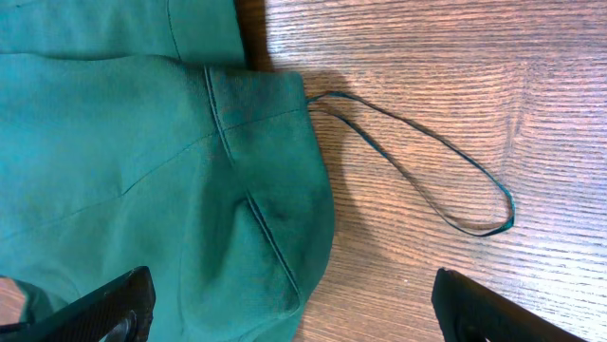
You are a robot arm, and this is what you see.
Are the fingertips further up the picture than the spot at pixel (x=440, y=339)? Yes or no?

yes

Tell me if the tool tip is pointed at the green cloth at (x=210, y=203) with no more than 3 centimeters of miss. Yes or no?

no

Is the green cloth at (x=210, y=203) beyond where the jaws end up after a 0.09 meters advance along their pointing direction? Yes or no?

no

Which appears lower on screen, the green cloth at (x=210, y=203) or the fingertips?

the fingertips

